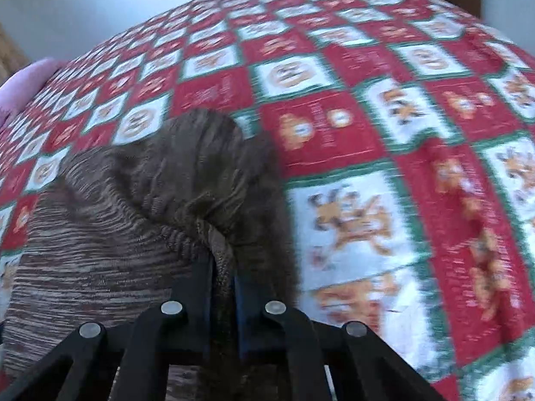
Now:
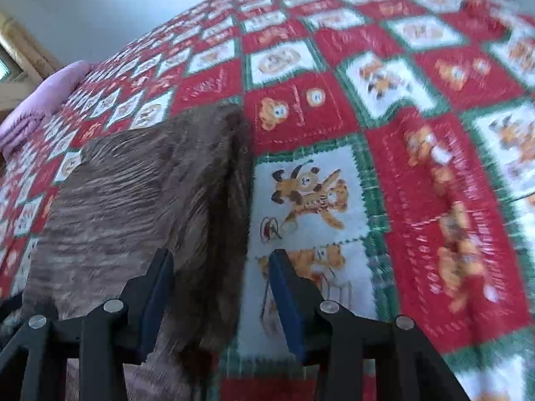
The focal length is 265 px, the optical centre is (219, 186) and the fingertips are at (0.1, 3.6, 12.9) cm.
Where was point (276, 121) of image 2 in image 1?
[300, 140]
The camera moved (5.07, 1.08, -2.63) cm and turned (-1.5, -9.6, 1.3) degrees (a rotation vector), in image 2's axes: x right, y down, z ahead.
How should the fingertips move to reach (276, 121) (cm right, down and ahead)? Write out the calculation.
Match in image 1: (300, 140)
Lens distortion: small
With the camera's turn undone = (300, 140) rotated by (1.5, 9.6, -1.3) degrees = (351, 127)
Disparity in x = 351 - 276 = 75 px
Pixels from centre = 351 - 219 = 132 px
Depth = (focal length * move right - pixels from centre * move ahead) / disparity = (265 * 5.07 - 132 * (-2.63)) / 75 = (1343.55 - (-347.16)) / 75 = 1690.71 / 75 = 22.5 cm
Right of the camera: about 5.0 cm
Down from the camera: about -5.7 cm
From the fingertips = (right, down, depth) - fingertips = (5.0, -5.7, 22.5) - (0.1, 3.6, 12.9) = (4.9, -9.3, 9.6) cm
Between the fingers? no
